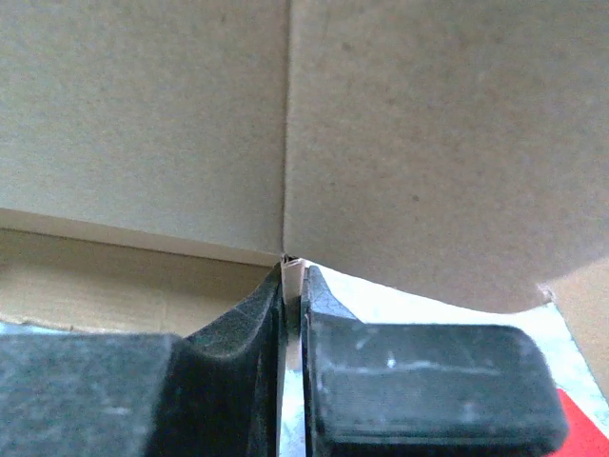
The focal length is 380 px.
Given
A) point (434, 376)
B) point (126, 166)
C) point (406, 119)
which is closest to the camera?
point (434, 376)

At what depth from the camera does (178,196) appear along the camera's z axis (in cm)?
8.7

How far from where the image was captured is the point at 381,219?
79 mm

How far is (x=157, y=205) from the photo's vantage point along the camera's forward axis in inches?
3.57

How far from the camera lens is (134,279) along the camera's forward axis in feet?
0.59

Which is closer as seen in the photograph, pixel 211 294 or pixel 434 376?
pixel 434 376

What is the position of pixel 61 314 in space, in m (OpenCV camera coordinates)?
(-0.114, 0.040, 0.168)

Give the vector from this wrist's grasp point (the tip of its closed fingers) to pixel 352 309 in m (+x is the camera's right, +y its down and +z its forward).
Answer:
(0.023, 0.025, 0.036)

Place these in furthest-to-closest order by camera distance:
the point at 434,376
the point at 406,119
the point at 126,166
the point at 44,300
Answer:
1. the point at 44,300
2. the point at 126,166
3. the point at 406,119
4. the point at 434,376

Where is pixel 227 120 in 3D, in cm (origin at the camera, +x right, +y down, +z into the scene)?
(-1.5, -1.9, 6.8)

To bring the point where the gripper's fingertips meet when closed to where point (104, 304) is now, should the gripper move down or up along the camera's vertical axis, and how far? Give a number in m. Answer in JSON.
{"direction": "down", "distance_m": 0.020}

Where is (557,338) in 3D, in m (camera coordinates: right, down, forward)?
(0.123, 0.057, 0.186)

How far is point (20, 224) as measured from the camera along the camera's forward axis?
18.4 centimetres

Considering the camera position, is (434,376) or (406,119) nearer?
(434,376)

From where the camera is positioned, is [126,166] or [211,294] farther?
[211,294]

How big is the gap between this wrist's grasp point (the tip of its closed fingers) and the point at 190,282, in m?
0.06

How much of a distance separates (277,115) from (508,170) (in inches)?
1.61

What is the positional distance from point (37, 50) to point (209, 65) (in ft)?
0.11

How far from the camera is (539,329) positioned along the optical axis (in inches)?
7.40

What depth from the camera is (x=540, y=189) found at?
66 mm

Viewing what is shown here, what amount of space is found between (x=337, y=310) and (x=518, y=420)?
0.07 metres

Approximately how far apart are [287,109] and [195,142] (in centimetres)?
2.2

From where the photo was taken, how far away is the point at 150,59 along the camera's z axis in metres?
0.06

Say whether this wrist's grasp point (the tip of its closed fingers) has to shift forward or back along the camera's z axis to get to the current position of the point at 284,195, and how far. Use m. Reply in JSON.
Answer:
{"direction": "back", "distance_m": 0.070}

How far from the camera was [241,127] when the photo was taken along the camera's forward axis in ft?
0.22
